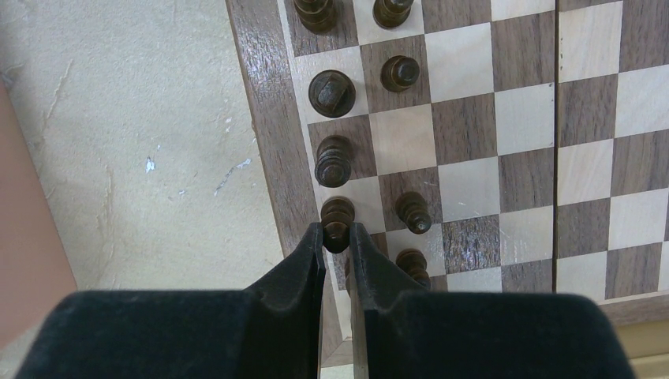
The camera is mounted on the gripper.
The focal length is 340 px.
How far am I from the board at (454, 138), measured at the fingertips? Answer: 72 mm
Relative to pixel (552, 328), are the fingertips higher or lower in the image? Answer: higher
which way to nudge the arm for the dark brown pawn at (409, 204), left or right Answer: right
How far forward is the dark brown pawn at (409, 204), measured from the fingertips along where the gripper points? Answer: 18 mm
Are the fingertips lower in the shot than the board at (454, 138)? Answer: yes
